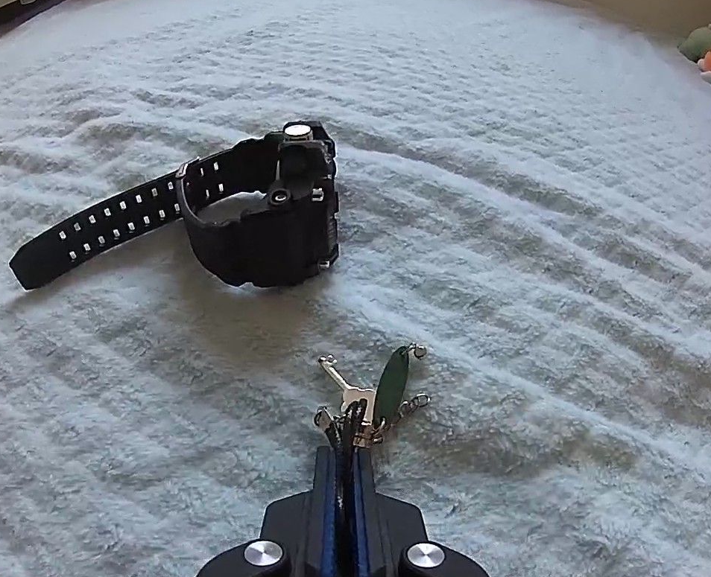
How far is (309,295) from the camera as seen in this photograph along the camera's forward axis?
0.158 meters

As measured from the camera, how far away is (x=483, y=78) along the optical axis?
33.8 cm

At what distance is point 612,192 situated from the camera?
23.3cm

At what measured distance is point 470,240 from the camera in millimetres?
188

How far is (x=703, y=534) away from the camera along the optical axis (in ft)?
0.336

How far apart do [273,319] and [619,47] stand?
2.520 ft

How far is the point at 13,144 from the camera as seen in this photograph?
9.76 inches

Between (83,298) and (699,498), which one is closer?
(699,498)

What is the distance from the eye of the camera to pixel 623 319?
0.536 feet

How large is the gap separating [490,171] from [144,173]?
0.176 metres

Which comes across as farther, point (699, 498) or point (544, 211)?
point (544, 211)

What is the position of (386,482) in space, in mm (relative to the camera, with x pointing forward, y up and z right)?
(114, -51, 9)

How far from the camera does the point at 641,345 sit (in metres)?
0.156

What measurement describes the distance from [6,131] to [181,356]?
297 mm

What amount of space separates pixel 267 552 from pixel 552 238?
0.176m

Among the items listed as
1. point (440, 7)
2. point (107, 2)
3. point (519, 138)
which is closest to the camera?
point (519, 138)

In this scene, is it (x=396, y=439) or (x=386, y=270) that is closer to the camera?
(x=396, y=439)

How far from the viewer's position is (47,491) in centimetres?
10.2

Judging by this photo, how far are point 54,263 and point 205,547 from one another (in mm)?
131

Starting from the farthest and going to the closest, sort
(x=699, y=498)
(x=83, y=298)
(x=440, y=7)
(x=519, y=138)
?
1. (x=440, y=7)
2. (x=519, y=138)
3. (x=83, y=298)
4. (x=699, y=498)

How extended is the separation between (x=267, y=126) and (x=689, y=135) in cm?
40.6

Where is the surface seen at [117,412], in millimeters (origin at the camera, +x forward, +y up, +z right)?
(123, -36, -73)

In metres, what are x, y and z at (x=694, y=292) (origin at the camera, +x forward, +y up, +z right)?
(0.180, 0.005, 0.166)
